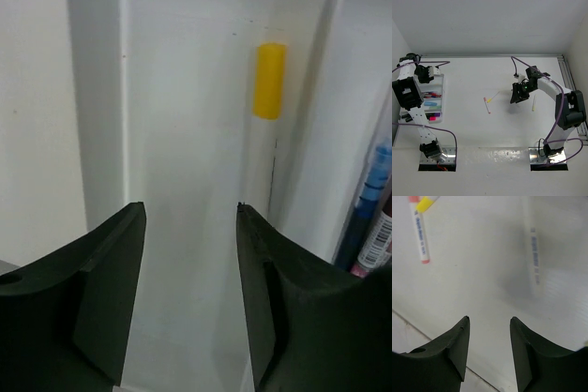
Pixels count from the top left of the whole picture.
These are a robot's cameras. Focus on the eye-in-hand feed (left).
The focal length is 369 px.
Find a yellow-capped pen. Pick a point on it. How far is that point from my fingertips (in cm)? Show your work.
Where the fingertips would meet: at (187, 213), depth ~ 14.9 cm
Yellow-capped pen: at (268, 80), depth ~ 15.6 cm
Forward = object depth - fingertip depth = 15.6 - 14.9 = 0.7 cm
Right of the fingertips ~ 3.4 cm
Down from the fingertips ~ -5.5 cm
Distance = sqrt(forward**2 + right**2 + down**2) = sqrt(0.7**2 + 3.4**2 + (-5.5)**2) = 6.5 cm
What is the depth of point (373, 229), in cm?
17.3
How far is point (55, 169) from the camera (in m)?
0.222
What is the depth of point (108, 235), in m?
0.107
